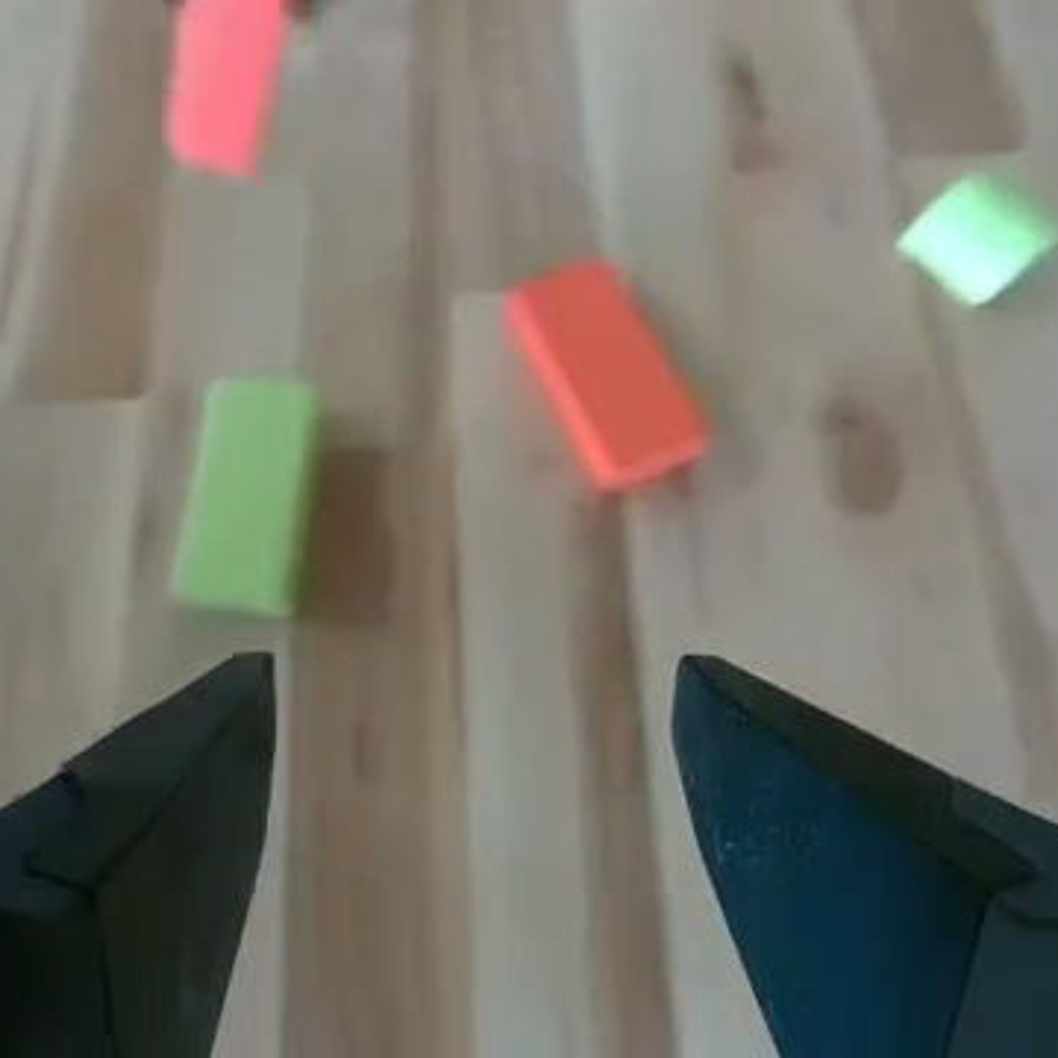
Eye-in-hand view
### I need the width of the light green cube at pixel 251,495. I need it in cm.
Approximately 3 centimetres

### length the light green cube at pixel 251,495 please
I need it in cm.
Approximately 6 centimetres

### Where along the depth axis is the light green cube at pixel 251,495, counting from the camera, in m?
Approximately 0.24 metres

